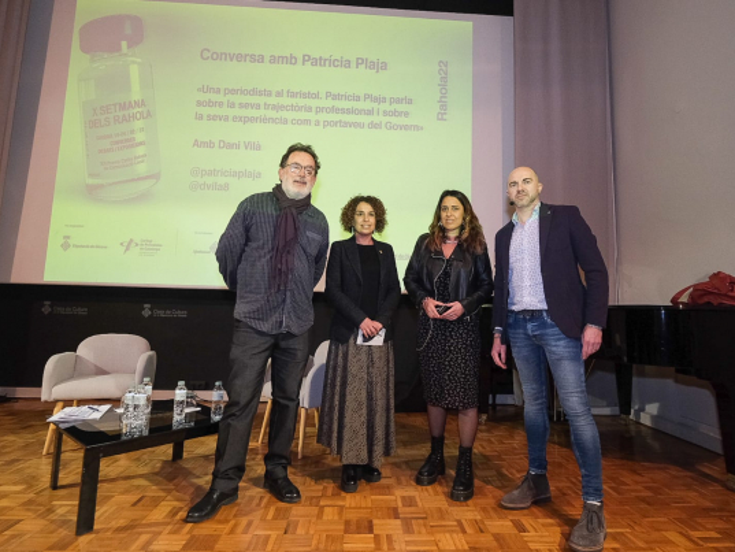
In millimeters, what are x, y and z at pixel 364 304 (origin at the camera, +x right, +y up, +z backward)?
(-14, -149, -2268)

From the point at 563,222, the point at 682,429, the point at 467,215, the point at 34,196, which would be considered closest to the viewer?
the point at 563,222

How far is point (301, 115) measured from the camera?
4.20m

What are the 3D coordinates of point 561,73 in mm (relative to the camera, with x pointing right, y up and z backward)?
(2040, 2127, -4605)

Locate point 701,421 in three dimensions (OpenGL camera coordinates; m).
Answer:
(2.46, -1.07, -3.24)

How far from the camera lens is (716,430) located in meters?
3.07

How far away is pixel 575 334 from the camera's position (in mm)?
1777

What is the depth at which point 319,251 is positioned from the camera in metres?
2.23

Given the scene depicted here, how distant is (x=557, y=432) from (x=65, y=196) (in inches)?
190

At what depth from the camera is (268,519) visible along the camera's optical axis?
1.84 m

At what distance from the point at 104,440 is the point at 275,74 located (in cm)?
360

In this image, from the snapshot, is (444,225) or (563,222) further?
(444,225)

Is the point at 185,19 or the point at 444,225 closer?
the point at 444,225

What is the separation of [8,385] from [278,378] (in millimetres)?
3887

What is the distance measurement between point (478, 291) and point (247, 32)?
12.0 feet

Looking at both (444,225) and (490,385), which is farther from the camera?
(490,385)

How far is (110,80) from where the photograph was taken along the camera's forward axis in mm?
4141

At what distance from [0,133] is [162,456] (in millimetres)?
3641

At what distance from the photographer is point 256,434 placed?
10.8 ft

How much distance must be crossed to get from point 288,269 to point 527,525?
4.93 feet

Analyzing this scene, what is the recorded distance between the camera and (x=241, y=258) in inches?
80.6

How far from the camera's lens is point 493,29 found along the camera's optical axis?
182 inches

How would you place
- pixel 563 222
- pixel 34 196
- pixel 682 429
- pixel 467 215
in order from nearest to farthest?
1. pixel 563 222
2. pixel 467 215
3. pixel 682 429
4. pixel 34 196
